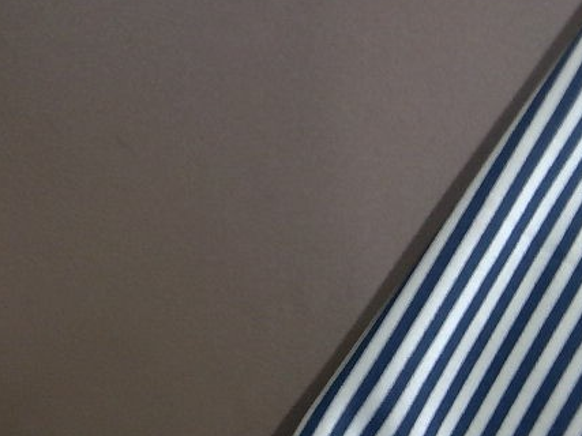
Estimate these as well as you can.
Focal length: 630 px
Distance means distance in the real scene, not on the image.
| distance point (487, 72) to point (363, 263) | 0.059 m |
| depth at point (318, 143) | 0.167 m |
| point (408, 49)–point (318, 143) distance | 0.034 m |
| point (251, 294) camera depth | 0.161 m |
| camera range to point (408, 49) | 0.170 m |
